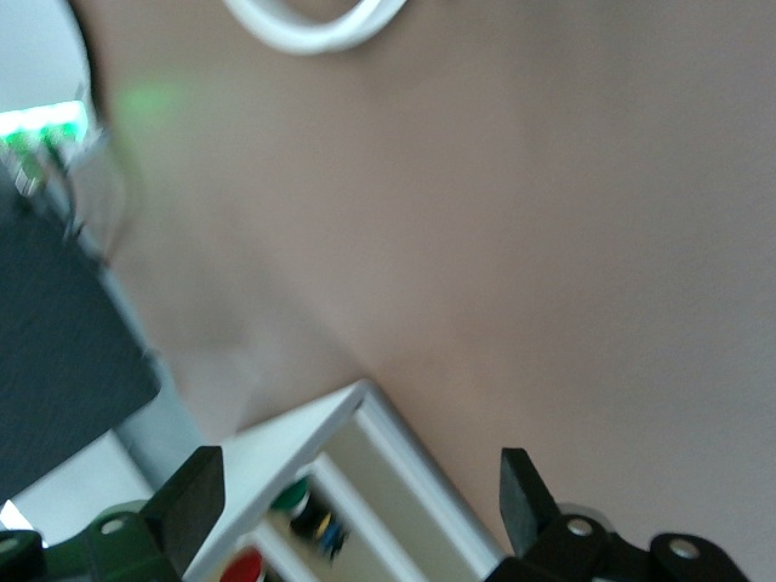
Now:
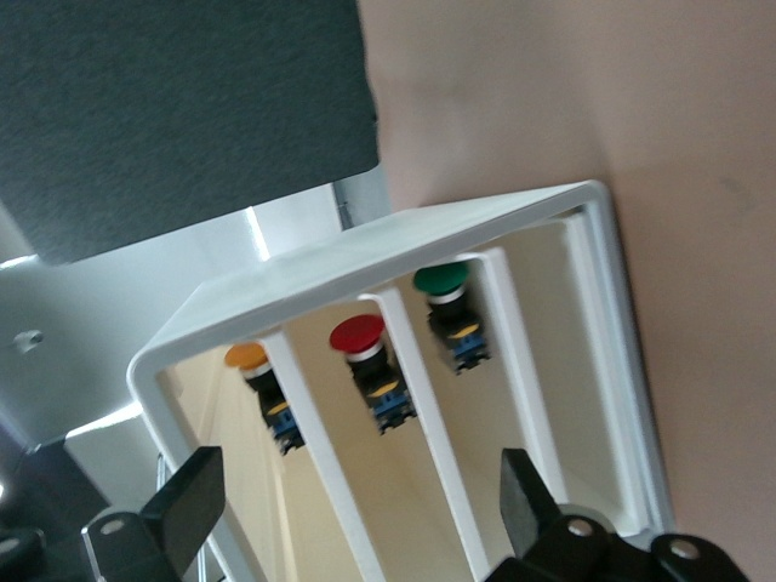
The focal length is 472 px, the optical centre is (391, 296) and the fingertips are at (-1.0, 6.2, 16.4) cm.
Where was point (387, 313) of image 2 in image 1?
[264, 542]
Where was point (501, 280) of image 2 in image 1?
[334, 474]
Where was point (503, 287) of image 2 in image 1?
[337, 479]
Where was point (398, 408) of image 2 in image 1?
out of view
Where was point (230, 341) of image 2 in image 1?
out of view
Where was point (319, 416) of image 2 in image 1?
out of view
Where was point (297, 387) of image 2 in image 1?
out of view
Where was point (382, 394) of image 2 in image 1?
out of view
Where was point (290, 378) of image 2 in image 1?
out of view
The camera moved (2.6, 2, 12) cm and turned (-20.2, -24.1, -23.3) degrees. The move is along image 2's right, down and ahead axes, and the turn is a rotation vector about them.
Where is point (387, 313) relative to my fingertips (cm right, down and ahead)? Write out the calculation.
In image 1: (264, 542)
Lens distortion: small
With the camera's turn undone = (264, 542) rotated by (20.2, 24.1, 23.3) degrees = (421, 331)
Disparity in x = 421 - 387 = 34 px
Pixels from centre = 421 - 391 = 30 px
Depth = (focal length * move right - pixels from centre * move ahead) / disparity = (472 * 2.6 - 30 * 12) / 34 = (1227.2 - 360) / 34 = 867.2 / 34 = 25.5 cm
Right of the camera = (x - centre x) * depth / focal length = (387 - 391) * 25.5 / 472 = -0.2 cm
Down from the camera = (y - centre y) * depth / focal length = (313 - 296) * 25.5 / 472 = 0.9 cm
Offset = (right, down, depth) - fingertips = (-0.2, 0.9, 25.5) - (-1.0, 6.2, 16.4) = (0.8, -5.3, 9.1) cm
Between the fingers? no
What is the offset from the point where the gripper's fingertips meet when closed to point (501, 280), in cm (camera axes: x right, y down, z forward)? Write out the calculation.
In image 1: (334, 474)
Lens distortion: small
With the camera's turn undone = (334, 474) rotated by (20.2, 24.1, 23.3) degrees = (500, 308)
Disparity in y = 308 - 280 = 28 px
Pixels from centre = 308 - 296 = 12 px
Depth = (focal length * move down - pixels from centre * move ahead) / disparity = (472 * 2 - 12 * 12) / 28 = (944 - 144) / 28 = 800 / 28 = 28.6 cm
Right of the camera = (x - centre x) * depth / focal length = (501 - 391) * 28.6 / 472 = 6.7 cm
Down from the camera = (y - centre y) * depth / focal length = (280 - 296) * 28.6 / 472 = -1.0 cm
Offset = (right, down, depth) - fingertips = (6.7, -1.0, 28.6) - (-1.0, 6.2, 16.4) = (7.7, -7.2, 12.2) cm
Between the fingers? no
